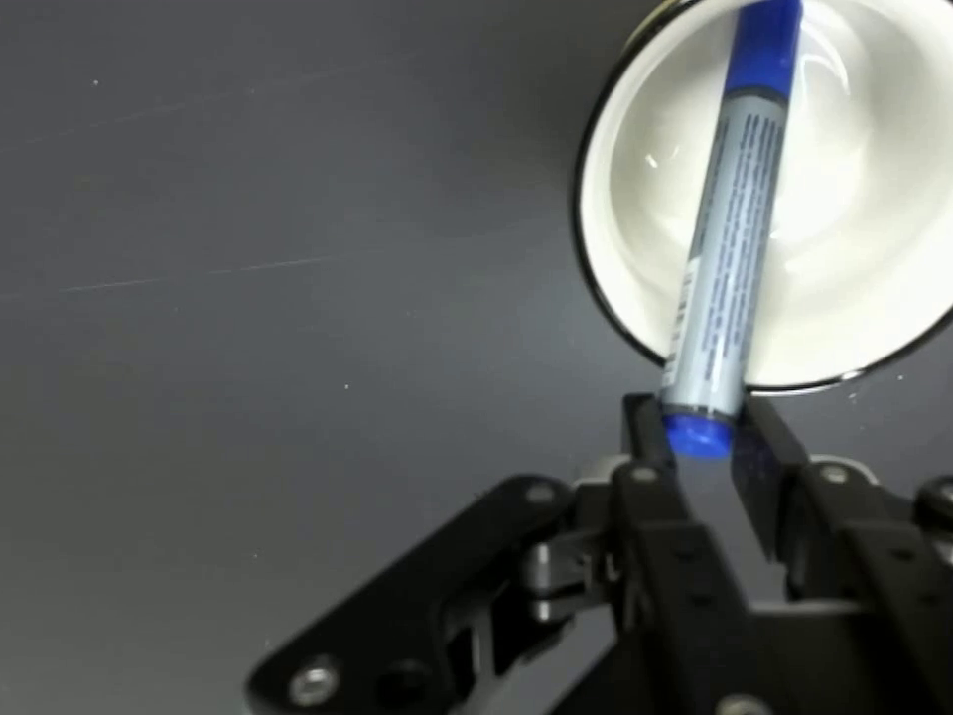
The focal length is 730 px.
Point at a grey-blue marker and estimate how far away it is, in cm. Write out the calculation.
Pixel: (730, 239)
Endpoints: (696, 220), (768, 232)
Size in the image = √((768 − 696)² + (232 − 220)²) = 73 px
Actual size ≈ 1.6 cm
Depth = focal length × actual size ÷ size in the image = 730 × 1.6 ÷ 73 = 16.0 cm
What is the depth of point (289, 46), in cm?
22.6
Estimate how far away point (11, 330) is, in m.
0.285
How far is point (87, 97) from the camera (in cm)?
23.8
